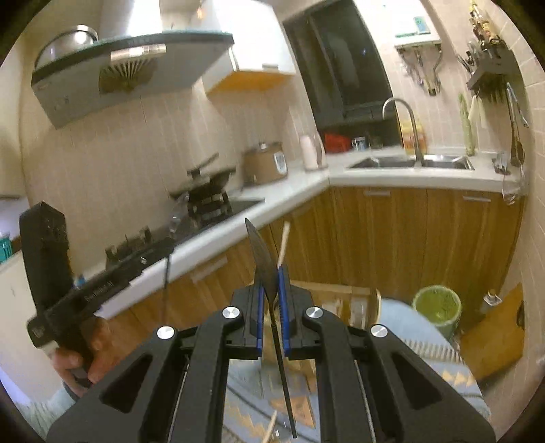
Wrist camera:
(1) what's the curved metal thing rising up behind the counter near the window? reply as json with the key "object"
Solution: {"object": "faucet"}
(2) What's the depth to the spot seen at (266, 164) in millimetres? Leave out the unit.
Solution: 1206
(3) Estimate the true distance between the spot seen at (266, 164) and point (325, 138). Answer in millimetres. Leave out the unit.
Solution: 669
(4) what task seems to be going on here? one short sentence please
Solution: a gripper is being held up in a kitchen, but it's not clear what the task is.
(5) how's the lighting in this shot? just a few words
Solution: bright and fairly even
